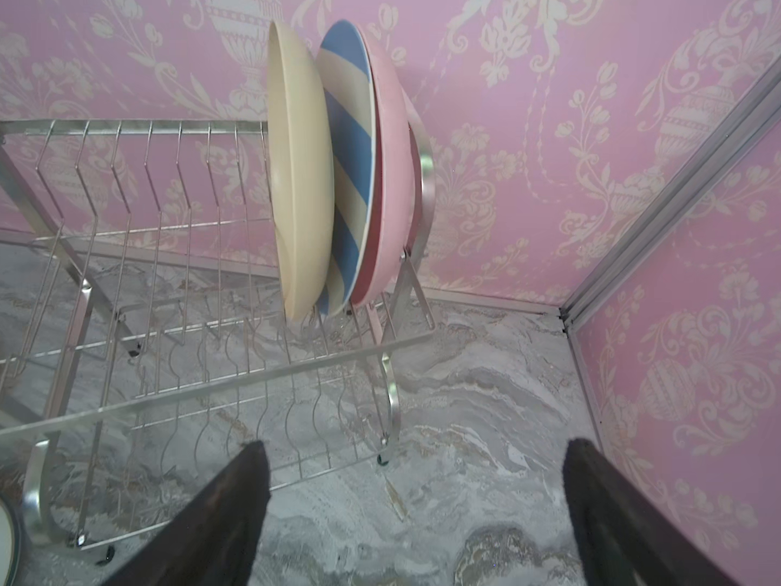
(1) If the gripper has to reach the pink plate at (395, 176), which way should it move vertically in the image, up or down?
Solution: Up.
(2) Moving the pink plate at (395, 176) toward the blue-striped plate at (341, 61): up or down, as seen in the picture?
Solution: Up.
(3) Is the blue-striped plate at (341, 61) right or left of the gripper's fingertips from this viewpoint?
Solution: Left.
